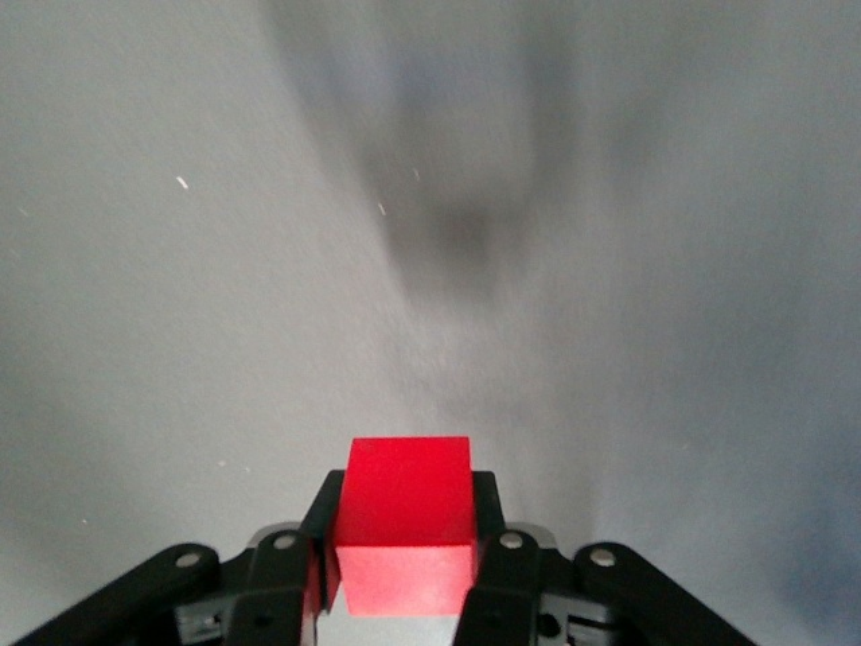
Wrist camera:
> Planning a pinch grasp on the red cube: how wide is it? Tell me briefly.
The span of the red cube from edge to edge is 3.5 centimeters.
